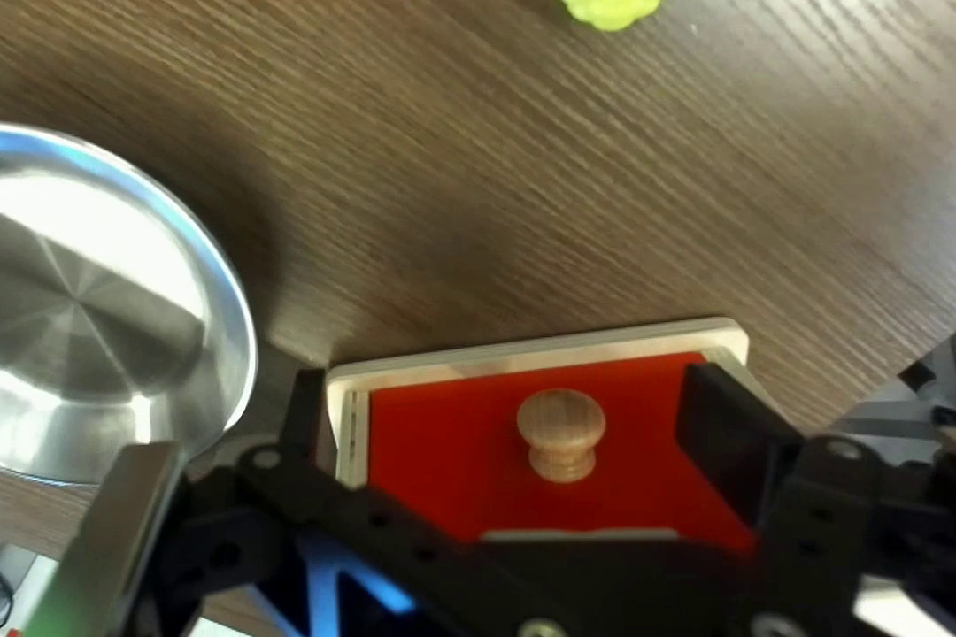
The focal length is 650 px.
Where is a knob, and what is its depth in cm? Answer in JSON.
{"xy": [561, 430], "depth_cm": 18.7}
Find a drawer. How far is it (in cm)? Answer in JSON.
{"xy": [463, 446], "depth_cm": 20.4}
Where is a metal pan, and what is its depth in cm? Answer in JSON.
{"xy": [60, 301], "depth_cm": 23.1}
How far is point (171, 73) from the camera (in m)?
0.195
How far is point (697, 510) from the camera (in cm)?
17.3
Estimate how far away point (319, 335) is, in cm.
24.2
